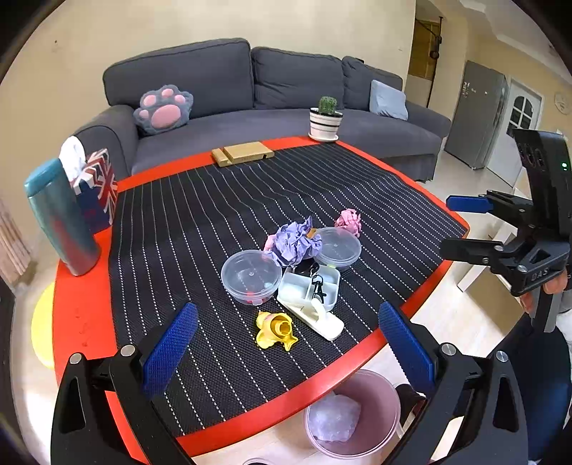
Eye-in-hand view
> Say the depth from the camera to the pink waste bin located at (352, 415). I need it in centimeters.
44.5 centimeters
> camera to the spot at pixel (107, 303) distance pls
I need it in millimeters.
186 millimeters
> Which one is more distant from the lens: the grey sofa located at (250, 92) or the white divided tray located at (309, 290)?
the grey sofa
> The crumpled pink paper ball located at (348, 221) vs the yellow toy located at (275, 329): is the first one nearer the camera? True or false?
false
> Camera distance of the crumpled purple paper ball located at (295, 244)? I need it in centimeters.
20.1 centimeters
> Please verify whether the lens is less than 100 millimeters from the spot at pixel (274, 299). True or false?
false
